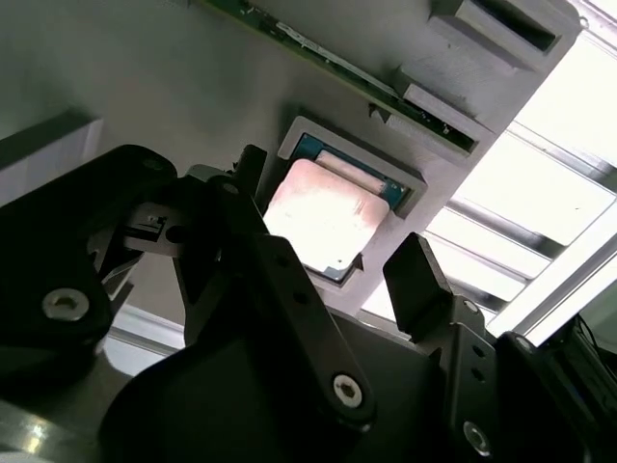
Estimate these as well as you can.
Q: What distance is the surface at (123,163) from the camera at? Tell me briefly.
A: Depth: 10.1 cm.
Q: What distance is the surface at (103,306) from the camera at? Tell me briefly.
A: Depth: 6.5 cm.
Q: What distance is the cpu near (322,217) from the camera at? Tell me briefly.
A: Depth: 15.4 cm.
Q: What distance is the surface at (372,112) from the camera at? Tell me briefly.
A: Depth: 14.6 cm.
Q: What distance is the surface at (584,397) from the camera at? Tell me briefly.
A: Depth: 82.3 cm.
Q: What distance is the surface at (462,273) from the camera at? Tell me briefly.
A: Depth: 19.4 cm.
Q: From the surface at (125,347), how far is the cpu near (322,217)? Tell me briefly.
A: Around 15.7 cm.
